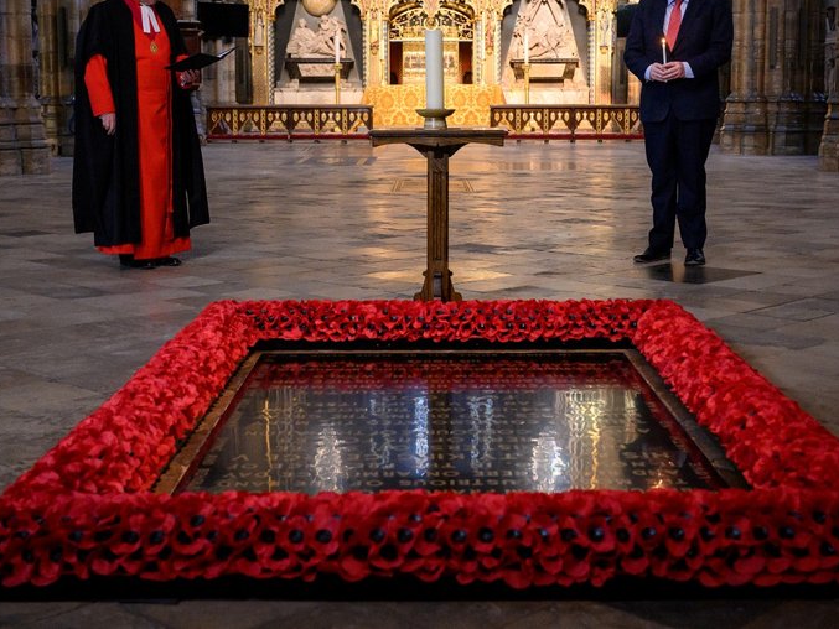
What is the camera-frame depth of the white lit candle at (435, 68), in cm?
491.8
